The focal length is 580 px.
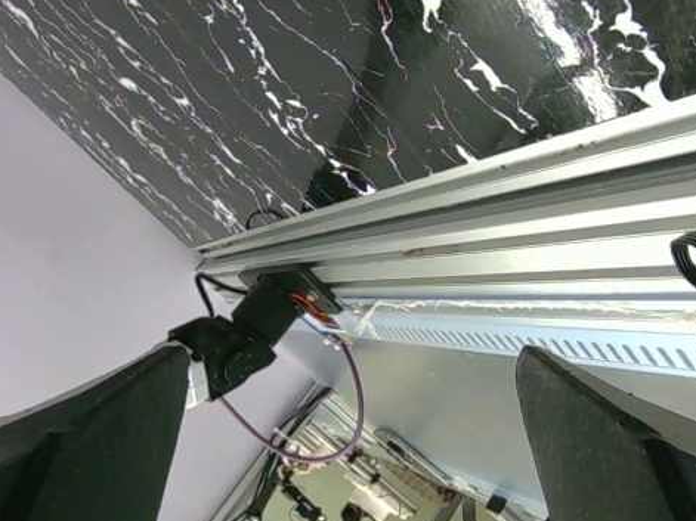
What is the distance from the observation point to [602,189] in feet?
0.88

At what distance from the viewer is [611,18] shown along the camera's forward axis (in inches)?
7.90

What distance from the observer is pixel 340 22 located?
11.32 inches

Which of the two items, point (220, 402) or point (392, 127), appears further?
point (220, 402)

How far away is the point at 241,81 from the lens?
1.287 feet

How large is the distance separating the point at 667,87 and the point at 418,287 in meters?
0.27

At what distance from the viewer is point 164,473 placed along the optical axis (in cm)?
12.9

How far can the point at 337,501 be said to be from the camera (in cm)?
158.3

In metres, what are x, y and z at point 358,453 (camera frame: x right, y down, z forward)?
(0.027, 0.504, 1.490)

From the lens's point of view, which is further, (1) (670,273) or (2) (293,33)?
(2) (293,33)

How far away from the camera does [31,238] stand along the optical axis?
2.729ft

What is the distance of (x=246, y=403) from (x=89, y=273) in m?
0.32

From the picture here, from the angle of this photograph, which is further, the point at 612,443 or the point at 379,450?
the point at 379,450

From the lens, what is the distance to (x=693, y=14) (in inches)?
7.20

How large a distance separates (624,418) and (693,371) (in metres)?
0.27

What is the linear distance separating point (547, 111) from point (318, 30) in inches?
5.01

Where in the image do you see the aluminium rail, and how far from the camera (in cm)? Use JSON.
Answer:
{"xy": [588, 213], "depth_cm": 28.0}

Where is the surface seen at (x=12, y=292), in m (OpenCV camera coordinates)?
(-0.473, 0.046, 0.815)
